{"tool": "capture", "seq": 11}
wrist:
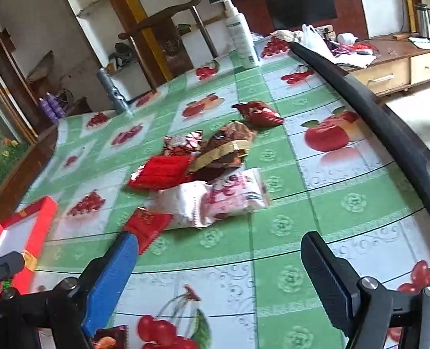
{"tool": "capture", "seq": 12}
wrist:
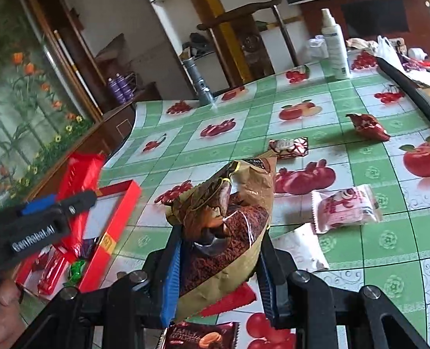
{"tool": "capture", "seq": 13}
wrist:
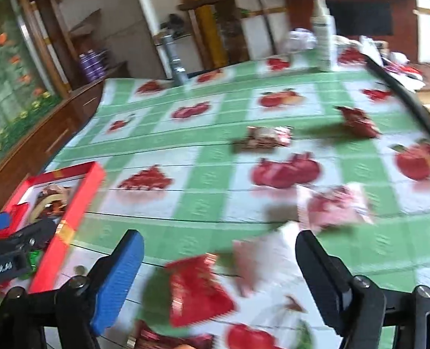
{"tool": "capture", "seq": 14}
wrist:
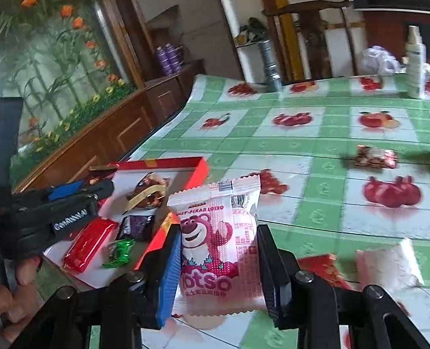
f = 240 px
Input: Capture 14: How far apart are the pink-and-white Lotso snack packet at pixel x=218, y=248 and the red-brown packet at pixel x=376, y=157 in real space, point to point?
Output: 28.6 cm
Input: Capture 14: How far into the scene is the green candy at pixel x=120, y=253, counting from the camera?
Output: 28.8 cm
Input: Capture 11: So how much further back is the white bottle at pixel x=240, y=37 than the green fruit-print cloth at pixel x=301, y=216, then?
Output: 27.6 cm
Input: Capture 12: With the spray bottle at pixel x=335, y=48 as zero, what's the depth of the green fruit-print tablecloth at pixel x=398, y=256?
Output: -27.2 cm
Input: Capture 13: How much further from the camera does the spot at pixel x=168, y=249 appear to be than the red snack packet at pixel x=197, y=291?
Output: 6.3 cm
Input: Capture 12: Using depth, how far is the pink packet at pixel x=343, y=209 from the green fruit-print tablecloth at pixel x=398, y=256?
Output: 7.6 cm
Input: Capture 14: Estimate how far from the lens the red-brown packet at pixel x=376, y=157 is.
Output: 28.2 cm
